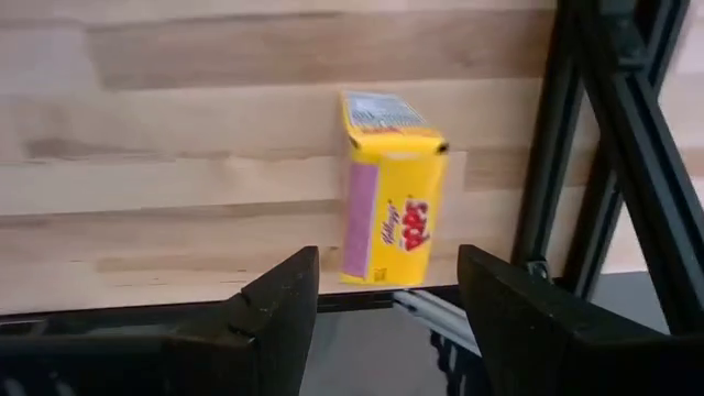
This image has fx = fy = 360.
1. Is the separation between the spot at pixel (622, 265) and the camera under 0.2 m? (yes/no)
No.
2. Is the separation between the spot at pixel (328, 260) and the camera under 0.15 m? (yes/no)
No.
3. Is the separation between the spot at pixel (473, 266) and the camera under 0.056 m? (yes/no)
No.
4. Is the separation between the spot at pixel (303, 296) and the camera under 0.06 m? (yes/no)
No.
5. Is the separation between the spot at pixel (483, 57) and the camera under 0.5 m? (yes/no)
Yes.
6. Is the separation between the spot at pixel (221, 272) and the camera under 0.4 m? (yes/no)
Yes.
